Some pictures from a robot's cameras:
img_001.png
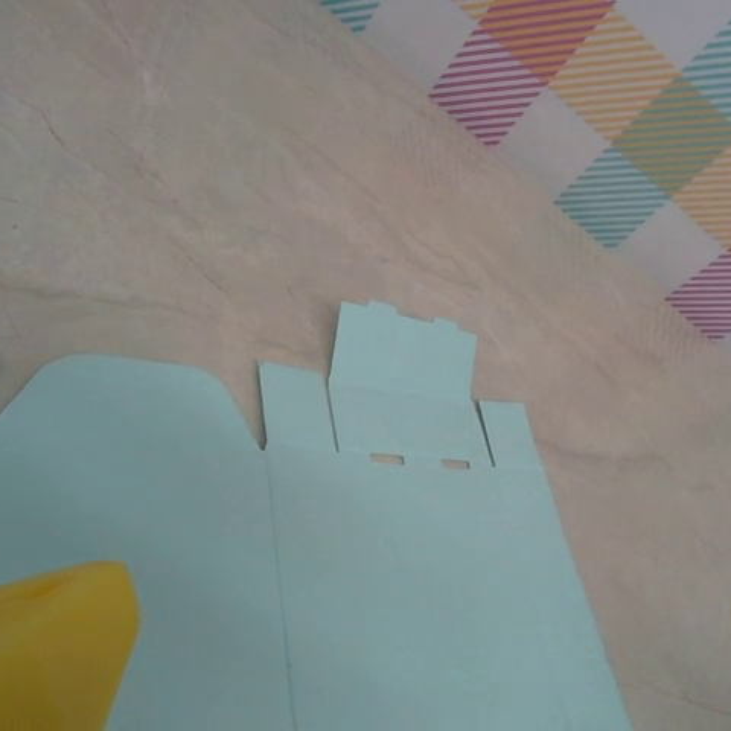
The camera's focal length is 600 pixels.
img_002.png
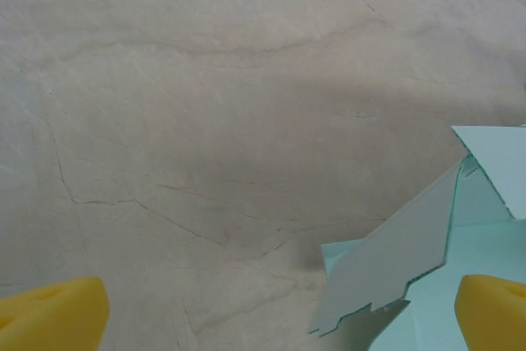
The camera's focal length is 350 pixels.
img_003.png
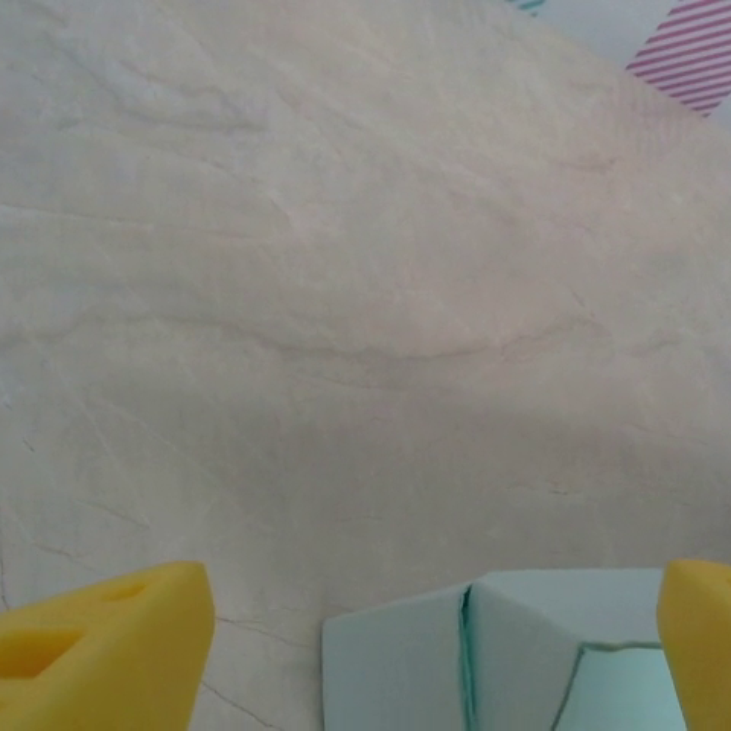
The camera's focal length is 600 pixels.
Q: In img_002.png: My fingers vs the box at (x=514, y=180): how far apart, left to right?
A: 7.3 cm right
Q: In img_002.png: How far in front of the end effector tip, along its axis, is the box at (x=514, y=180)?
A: 2.6 cm
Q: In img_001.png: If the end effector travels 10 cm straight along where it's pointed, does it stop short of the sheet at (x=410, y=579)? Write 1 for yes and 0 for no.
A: 1
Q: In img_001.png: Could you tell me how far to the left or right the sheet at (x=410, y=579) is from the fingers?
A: 0.9 cm left
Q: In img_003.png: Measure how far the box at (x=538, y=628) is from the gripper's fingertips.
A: 3.8 cm
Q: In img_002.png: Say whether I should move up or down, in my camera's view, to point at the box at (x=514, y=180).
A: up
